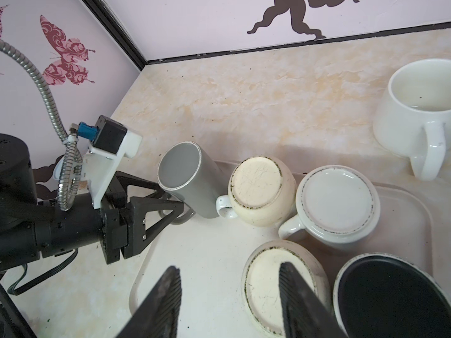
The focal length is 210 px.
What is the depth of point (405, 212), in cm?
26.3
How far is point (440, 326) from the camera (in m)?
0.146
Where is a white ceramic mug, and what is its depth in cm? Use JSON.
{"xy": [433, 91], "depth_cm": 28.6}
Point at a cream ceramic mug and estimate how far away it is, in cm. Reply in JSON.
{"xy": [259, 198], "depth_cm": 24.9}
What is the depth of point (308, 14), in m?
0.481
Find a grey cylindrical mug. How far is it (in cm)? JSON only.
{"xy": [192, 177], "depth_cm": 28.0}
